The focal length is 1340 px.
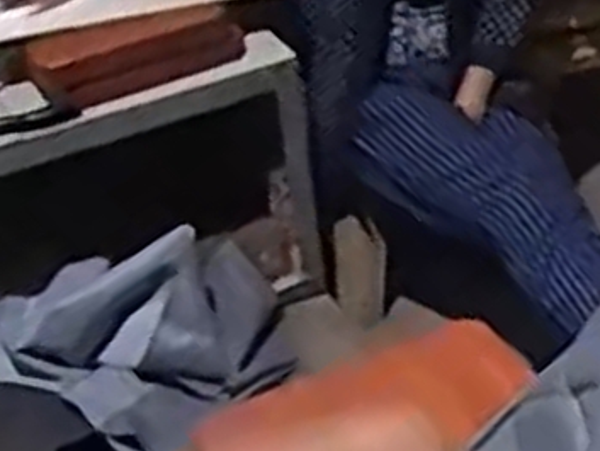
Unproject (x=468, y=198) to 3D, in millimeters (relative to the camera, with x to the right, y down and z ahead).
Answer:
(243, -40, 1939)

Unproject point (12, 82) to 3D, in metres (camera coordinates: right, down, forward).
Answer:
(-0.366, -0.182, 1.702)

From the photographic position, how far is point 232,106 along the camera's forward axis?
5.824 feet

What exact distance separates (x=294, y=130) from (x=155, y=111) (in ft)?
0.720

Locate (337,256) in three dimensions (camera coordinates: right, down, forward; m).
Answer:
(0.058, 0.047, 2.092)

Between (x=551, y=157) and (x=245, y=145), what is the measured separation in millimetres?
476

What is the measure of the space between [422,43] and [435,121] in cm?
11.6

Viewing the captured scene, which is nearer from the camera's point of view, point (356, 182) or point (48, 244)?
point (48, 244)

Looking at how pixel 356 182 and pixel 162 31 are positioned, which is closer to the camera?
pixel 162 31

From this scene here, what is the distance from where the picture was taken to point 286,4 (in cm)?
185.5

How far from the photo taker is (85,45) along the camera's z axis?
67.55 inches

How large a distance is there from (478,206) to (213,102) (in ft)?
1.449

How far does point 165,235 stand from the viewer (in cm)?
179.2

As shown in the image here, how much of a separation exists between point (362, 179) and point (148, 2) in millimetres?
393

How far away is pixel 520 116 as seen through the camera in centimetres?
199.8

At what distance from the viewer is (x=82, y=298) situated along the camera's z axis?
5.798ft

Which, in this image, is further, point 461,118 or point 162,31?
point 461,118

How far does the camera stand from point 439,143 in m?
1.968

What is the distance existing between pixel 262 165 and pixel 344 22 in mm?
235

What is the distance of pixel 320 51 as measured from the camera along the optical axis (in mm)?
1897

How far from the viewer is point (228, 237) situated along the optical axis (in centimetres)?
197.4
